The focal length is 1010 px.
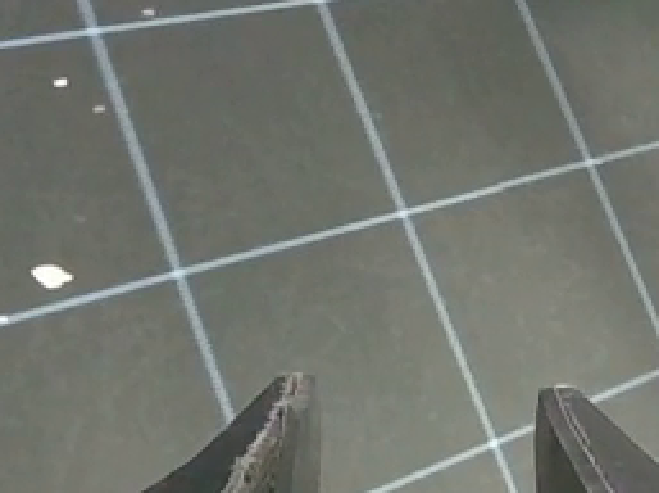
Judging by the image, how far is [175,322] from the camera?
1.311 feet

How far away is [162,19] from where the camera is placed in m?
0.442

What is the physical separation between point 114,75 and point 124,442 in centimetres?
15.0

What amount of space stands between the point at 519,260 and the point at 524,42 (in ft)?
0.388

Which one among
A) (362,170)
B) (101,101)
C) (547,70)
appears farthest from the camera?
(547,70)

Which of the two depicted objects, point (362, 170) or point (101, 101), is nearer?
point (101, 101)

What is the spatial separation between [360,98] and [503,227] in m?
0.088

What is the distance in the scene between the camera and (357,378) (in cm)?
41.6

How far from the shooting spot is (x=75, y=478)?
0.369m

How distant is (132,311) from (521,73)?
0.227 metres

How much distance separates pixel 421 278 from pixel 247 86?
0.368 ft

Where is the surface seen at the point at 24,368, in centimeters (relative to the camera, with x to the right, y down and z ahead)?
(-10.9, 4.4, 37.7)

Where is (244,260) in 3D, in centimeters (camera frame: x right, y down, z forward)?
(-3.3, 0.6, 41.7)

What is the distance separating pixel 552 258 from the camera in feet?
1.531

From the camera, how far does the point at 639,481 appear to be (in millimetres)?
97

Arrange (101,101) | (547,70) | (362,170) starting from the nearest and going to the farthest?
(101,101), (362,170), (547,70)

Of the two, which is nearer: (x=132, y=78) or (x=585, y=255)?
(x=132, y=78)

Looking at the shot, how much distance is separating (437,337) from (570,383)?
0.223ft

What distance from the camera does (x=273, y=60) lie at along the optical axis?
1.484ft

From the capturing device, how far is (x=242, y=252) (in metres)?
0.418

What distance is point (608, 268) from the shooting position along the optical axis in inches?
18.73

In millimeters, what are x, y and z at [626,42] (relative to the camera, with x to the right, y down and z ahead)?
(160, -109, 528)
